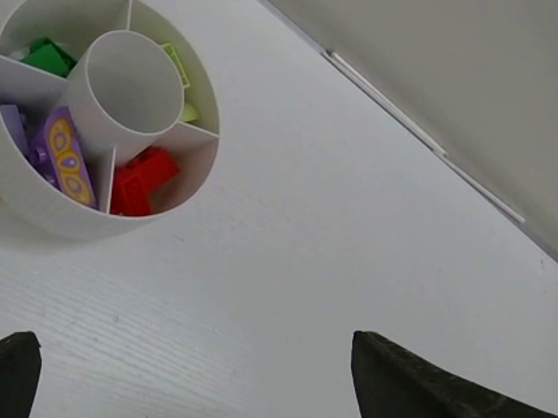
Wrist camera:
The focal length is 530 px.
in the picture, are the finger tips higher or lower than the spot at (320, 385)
higher

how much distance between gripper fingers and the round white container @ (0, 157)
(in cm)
20.8

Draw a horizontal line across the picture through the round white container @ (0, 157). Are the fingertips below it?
yes

